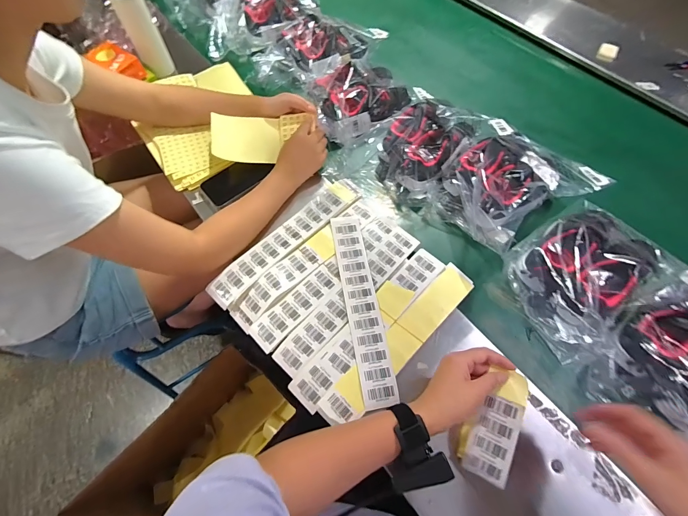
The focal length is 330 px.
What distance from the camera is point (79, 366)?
43.96 inches

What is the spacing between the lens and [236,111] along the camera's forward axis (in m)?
0.673

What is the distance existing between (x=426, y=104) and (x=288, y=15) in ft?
1.526

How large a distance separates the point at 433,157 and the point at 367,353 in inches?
15.24

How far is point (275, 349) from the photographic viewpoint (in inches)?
19.72

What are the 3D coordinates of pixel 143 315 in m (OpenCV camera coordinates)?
(-0.393, 0.112, 0.640)

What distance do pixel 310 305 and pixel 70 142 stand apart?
0.415 m

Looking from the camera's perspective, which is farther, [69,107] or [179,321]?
[179,321]

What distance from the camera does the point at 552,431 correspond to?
44.7 cm

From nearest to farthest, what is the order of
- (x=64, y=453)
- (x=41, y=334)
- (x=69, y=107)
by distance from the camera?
(x=69, y=107)
(x=41, y=334)
(x=64, y=453)

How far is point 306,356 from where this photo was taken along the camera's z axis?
0.491 meters

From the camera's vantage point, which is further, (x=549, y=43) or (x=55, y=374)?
(x=55, y=374)

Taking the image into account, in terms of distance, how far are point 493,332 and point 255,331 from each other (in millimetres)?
378

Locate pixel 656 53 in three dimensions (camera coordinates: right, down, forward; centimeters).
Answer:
(78.4, -51.3, 82.0)

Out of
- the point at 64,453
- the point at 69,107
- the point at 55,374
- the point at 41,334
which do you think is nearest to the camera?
the point at 69,107

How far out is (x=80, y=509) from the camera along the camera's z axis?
62.9 cm

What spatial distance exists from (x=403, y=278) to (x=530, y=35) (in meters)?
0.846

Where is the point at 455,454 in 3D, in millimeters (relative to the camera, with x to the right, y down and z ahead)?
(148, 259, 432)

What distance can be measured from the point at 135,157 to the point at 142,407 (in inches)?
30.61

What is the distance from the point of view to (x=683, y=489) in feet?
0.969

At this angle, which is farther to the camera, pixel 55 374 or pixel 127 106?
pixel 55 374

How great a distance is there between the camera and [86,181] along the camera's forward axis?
0.385 meters

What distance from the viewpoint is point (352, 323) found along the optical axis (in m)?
0.504
